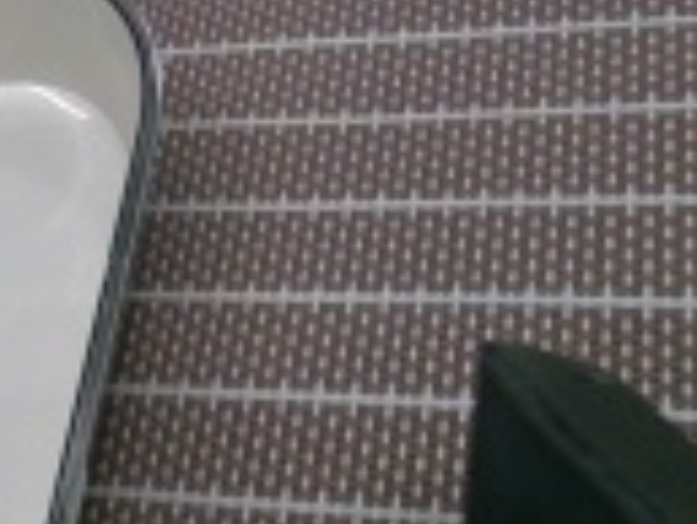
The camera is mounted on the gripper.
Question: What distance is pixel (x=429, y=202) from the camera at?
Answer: ~14.1 centimetres

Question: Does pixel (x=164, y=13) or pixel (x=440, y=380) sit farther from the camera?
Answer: pixel (x=164, y=13)

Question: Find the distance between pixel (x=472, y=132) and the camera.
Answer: ~14.5 centimetres

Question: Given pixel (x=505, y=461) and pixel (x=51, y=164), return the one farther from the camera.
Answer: pixel (x=51, y=164)

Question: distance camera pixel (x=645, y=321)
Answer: ~12.9 centimetres

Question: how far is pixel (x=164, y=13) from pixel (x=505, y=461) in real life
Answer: ~9.7 centimetres

